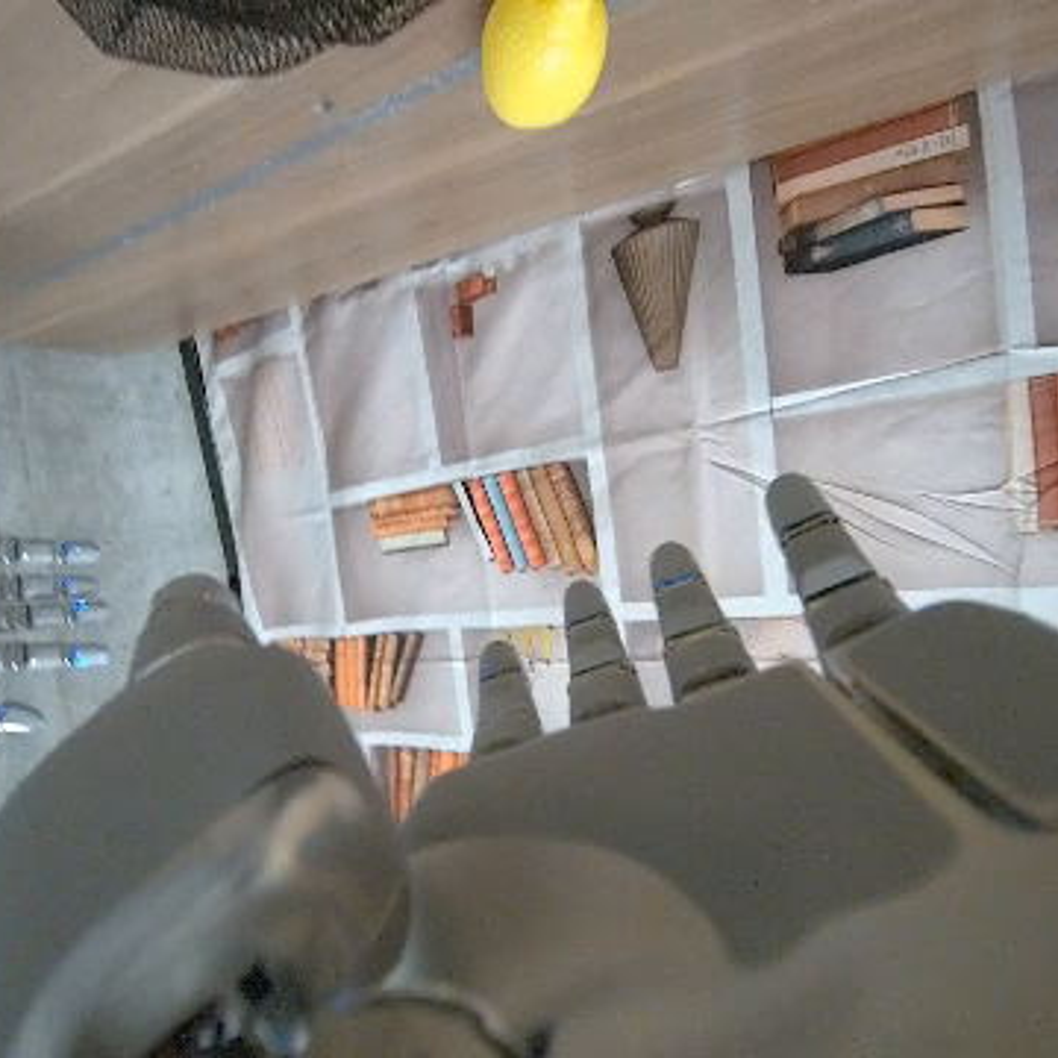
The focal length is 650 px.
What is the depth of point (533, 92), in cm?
32.5
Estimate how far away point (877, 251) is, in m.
0.500
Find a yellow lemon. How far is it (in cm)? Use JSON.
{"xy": [545, 60], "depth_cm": 31.3}
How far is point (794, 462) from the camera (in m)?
0.547
